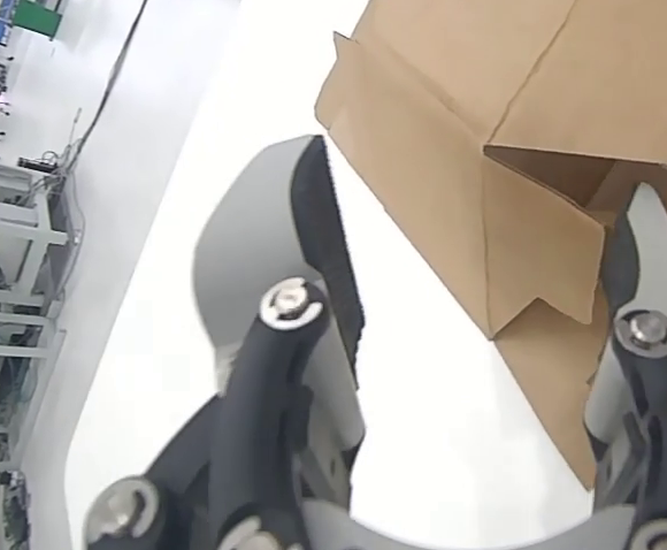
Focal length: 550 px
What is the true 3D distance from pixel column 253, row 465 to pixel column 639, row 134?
About 0.085 meters.
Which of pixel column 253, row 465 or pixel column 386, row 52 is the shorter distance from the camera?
Pixel column 253, row 465 is closest.
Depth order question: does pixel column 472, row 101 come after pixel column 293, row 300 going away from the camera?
Yes
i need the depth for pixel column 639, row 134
The depth is 0.093 meters.
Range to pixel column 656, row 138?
I'd say 0.092 meters.
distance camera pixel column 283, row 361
About 0.081 meters.
